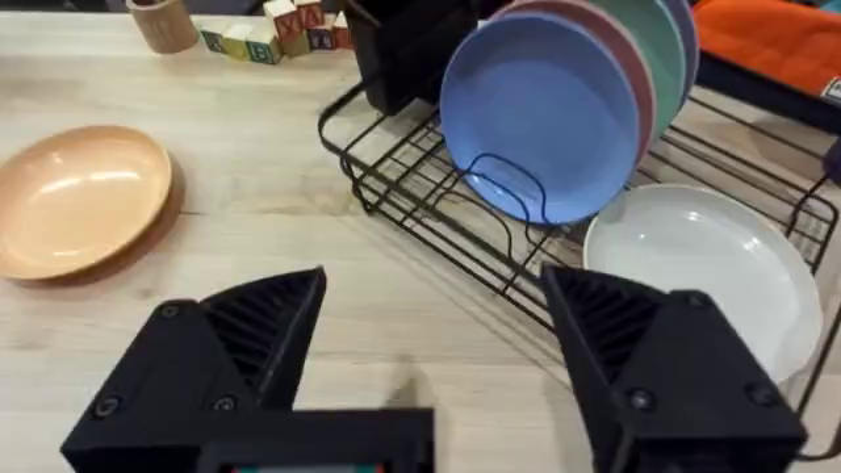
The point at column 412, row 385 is 0 centimeters above the table.
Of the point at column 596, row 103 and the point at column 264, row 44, the point at column 264, row 44 is lower.
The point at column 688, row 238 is 2 centimeters above the table.
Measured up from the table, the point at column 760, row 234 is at 3 centimeters.
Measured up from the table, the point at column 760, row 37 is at 6 centimeters.
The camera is 38 centimeters above the table.
